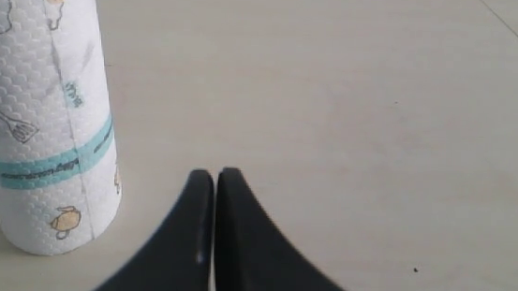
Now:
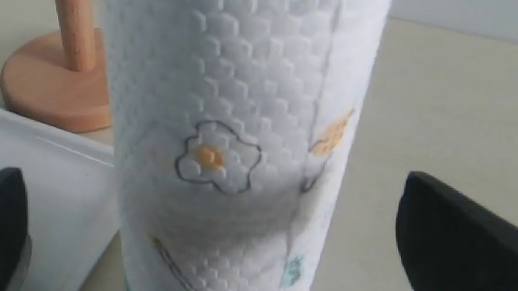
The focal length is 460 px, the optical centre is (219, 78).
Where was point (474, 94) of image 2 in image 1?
[266, 19]
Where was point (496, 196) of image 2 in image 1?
[275, 80]
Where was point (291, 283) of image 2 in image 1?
[76, 106]
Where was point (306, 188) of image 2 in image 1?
[53, 27]
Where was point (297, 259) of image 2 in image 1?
[70, 84]
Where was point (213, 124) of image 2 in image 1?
out of view
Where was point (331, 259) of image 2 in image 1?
[154, 140]
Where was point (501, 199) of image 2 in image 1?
[278, 81]
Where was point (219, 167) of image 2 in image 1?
out of view
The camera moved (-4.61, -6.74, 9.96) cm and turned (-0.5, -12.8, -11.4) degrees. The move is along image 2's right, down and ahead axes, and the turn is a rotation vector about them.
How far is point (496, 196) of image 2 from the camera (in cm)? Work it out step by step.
Match in image 1: (275, 80)
Lens distortion: small
Corrected for the turn = (275, 80) rotated by (0.5, 12.8, 11.4) degrees = (382, 98)
Parallax in x = 382 - 496 = -114 px
Pixels from centre = 382 - 219 = 163 px
Depth = (focal length * move right - pixels from centre * move ahead) / parallax = (460 * (-4.61) - 163 * 9.96) / (-114) = (-2120.6 - 1623.48) / (-114) = -3744.08 / (-114) = 32.8 cm
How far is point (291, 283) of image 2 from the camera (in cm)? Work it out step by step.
Match in image 1: (76, 106)
Lens distortion: small
Corrected for the turn = (76, 106) rotated by (0.5, 12.8, 11.4) degrees = (180, 83)
Parallax in y = 83 - 283 = -200 px
Pixels from centre = 83 - 78 = 5 px
Depth = (focal length * move down - pixels from centre * move ahead) / parallax = (460 * (-6.74) - 5 * 9.96) / (-200) = (-3100.4 - 49.8) / (-200) = -3150.2 / (-200) = 15.8 cm
